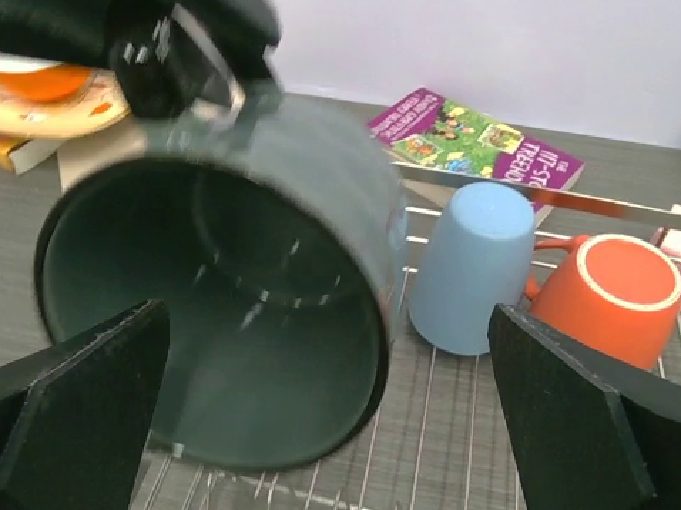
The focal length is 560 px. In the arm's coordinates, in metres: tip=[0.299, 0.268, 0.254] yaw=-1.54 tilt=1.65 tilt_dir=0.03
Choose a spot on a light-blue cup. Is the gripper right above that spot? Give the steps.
Light-blue cup: pixel (475, 261)
Spot straight below the gripper: (326, 320)
Gap right in the picture ≈ 0.085 m
Gap up in the picture ≈ 0.140 m
Picture right, in the arm's axes = (cos(yaw), sin(yaw)) = (cos(-1.54), sin(-1.54)) = (0.031, -1.000)
Picture up, in the arm's axes = (-sin(yaw), cos(yaw)) = (1.000, 0.031)
Move = gap right × picture right + gap up × picture up = 0.085 × (0.031, -1.000) + 0.140 × (1.000, 0.031) = (0.143, -0.081) m
Target = tip + move = (0.299, 0.268) + (0.143, -0.081) = (0.442, 0.187) m
Distance to move = √(0.143² + (-0.081)²) = 0.164 m
Lined up (within 0.02 m)? 0.164 ≥ 0.02, so no
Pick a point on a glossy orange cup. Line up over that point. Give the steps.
Glossy orange cup: pixel (611, 297)
Spot straight below the gripper: (326, 320)
Gap right in the picture ≈ 0.151 m
Gap up in the picture ≈ 0.102 m
Picture right, in the arm's axes = (cos(yaw), sin(yaw)) = (cos(-1.54), sin(-1.54)) = (0.031, -1.000)
Picture up, in the arm's axes = (-sin(yaw), cos(yaw)) = (1.000, 0.031)
Move = gap right × picture right + gap up × picture up = 0.151 × (0.031, -1.000) + 0.102 × (1.000, 0.031) = (0.107, -0.148) m
Target = tip + move = (0.299, 0.268) + (0.107, -0.148) = (0.406, 0.120) m
Distance to move = √(0.107² + (-0.148)²) = 0.183 m
Lined up before moving (within 0.02 m)? 0.183 ≥ 0.02, so no
